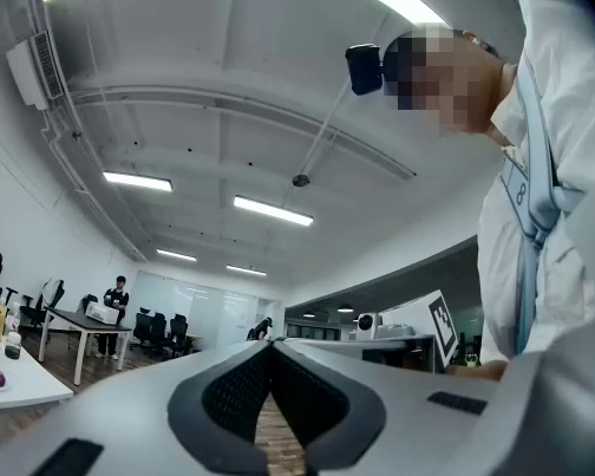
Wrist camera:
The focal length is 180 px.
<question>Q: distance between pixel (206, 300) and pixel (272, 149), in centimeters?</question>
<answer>About 462.4 cm apart.</answer>
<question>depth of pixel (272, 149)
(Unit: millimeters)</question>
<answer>2454 mm or so.</answer>
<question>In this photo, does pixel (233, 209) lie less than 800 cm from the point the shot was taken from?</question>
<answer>Yep.</answer>
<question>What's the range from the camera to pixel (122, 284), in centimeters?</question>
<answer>Its depth is about 233.3 cm.</answer>
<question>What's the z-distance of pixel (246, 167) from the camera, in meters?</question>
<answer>Its depth is about 2.761 m.</answer>
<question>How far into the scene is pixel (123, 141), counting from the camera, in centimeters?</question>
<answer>Approximately 196.6 cm.</answer>
